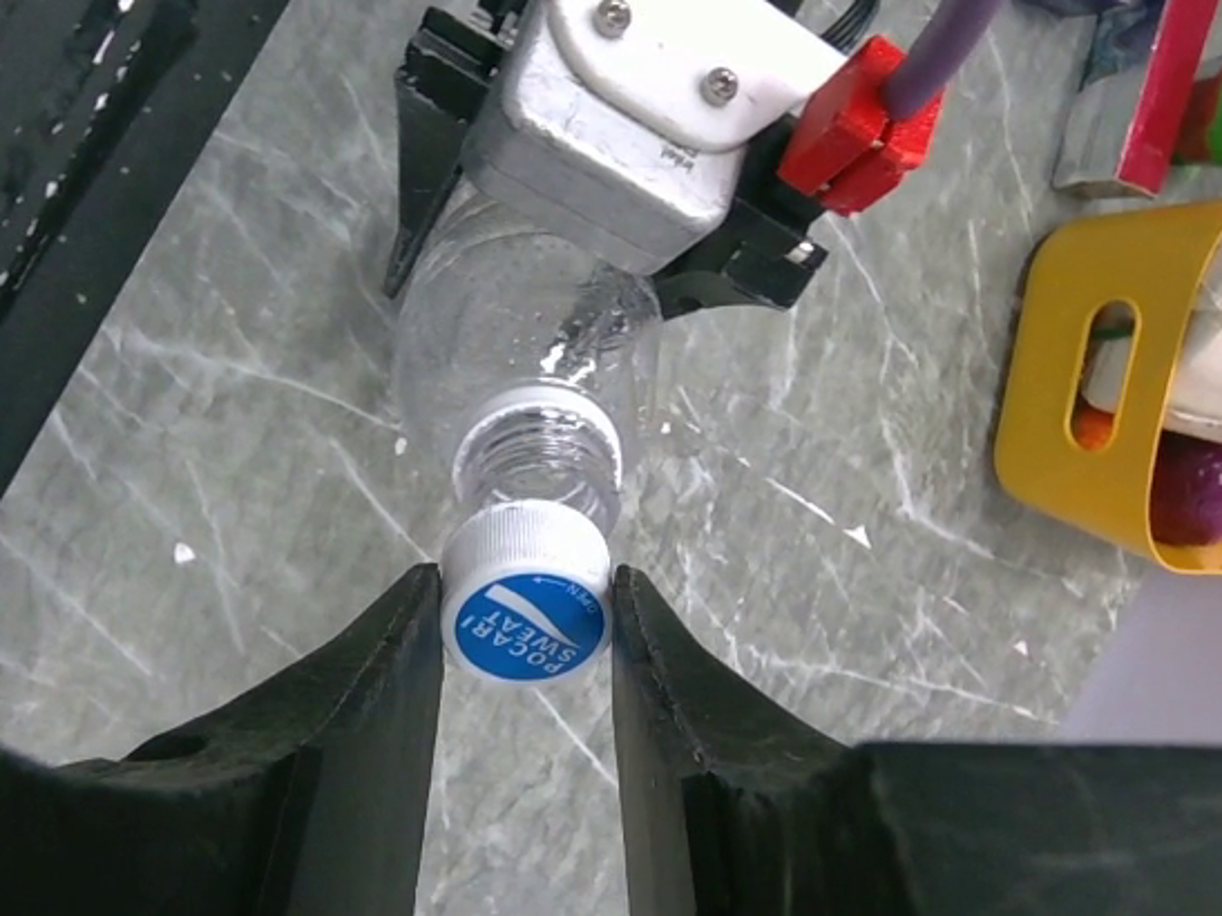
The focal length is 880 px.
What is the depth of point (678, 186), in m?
0.138
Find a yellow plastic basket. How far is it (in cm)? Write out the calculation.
Location: (1144, 260)
Edge pixels: (1124, 213), (1124, 546)
Span in pixels = 546 − 213 = 333 px
Real span ≈ 18.6 cm
Distance from the camera = focal length × real span / span in pixels = 880 × 18.6 / 333 = 49.2 cm
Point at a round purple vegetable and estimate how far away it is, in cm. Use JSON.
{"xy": [1203, 483], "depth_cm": 50.1}
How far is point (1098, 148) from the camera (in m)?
0.504
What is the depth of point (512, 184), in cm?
14.5
